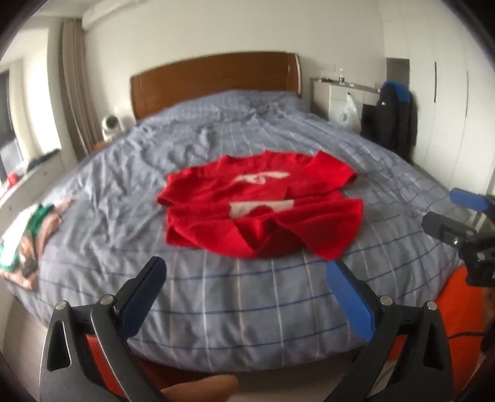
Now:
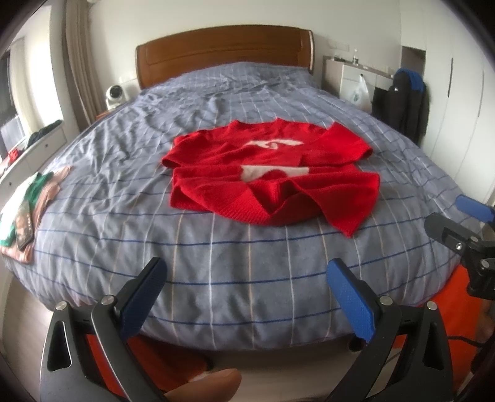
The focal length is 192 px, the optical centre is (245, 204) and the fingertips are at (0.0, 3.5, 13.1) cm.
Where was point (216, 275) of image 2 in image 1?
[209, 305]
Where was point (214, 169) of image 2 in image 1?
[204, 208]
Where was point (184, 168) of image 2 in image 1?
[177, 208]
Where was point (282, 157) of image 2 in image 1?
[269, 192]
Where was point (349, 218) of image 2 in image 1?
[333, 246]
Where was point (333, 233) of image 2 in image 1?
[317, 262]
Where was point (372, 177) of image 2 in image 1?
[355, 203]
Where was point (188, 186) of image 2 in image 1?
[181, 226]
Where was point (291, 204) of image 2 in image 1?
[275, 239]
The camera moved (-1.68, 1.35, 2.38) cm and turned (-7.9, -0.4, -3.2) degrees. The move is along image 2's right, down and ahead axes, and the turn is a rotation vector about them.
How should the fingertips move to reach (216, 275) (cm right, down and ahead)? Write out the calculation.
In image 1: (209, 305)
Lens distortion: too large to triangulate
Depth: about 21.6 cm
Right of the camera: about -3.5 cm
Down from the camera: about 8.5 cm
From the fingertips = (right, down, depth) - fingertips = (-3.5, 8.5, 21.6) - (0.0, 3.5, 13.1) = (-3.5, 5.0, 8.5) cm
Between the fingers? no
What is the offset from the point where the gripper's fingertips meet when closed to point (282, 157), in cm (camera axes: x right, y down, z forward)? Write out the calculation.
In image 1: (269, 192)
Lens distortion: too large to triangulate
Depth: about 34.1 cm
Right of the camera: about 6.9 cm
Down from the camera: about -8.6 cm
From the fingertips = (right, down, depth) - fingertips = (6.9, -8.6, 34.1) - (0.0, 3.5, 13.1) = (6.9, -12.1, 21.0) cm
Between the fingers? no
